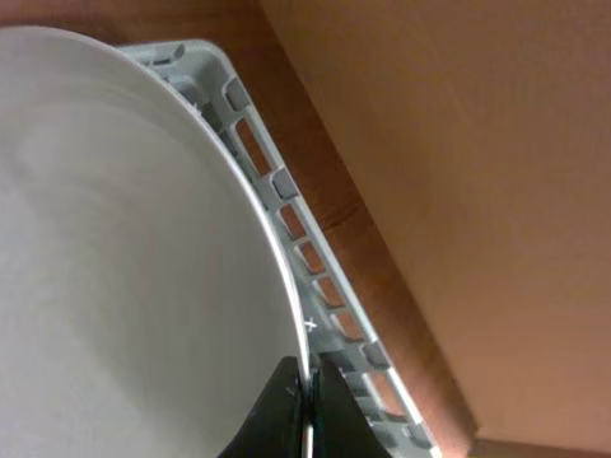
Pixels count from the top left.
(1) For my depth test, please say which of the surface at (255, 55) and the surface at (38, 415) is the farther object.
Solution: the surface at (255, 55)
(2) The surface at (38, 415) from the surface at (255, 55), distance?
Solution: 40.8 centimeters
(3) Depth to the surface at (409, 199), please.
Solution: 45.3 centimeters
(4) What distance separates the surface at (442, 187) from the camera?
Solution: 42.3 centimeters
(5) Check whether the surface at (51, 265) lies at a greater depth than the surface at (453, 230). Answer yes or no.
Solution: no
